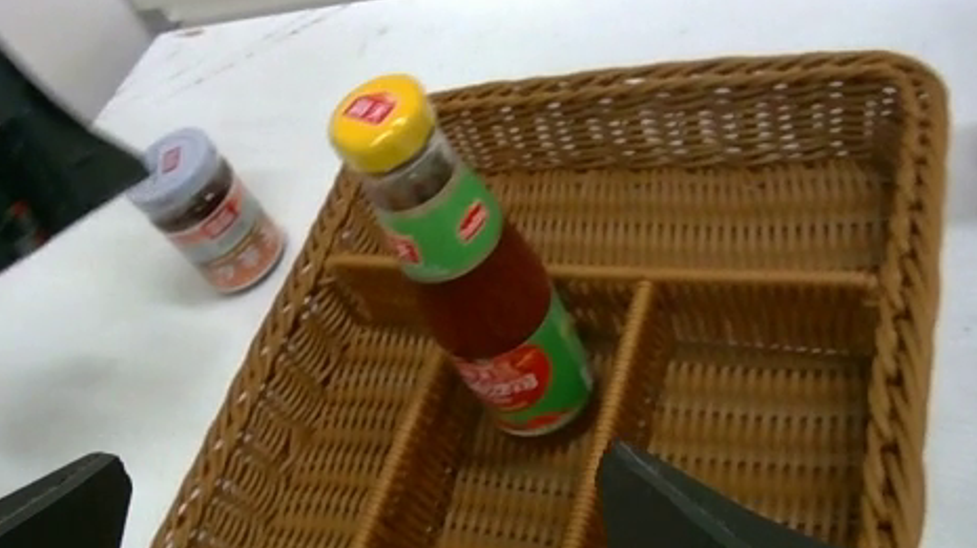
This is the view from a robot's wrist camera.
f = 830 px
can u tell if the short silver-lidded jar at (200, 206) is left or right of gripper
From what I can see, left.

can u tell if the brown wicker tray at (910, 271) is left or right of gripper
From what I can see, right.

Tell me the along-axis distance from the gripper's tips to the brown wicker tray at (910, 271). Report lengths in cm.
I'd say 13.2 centimetres.

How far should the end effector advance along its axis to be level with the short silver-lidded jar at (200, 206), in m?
0.309 metres along the approach axis.

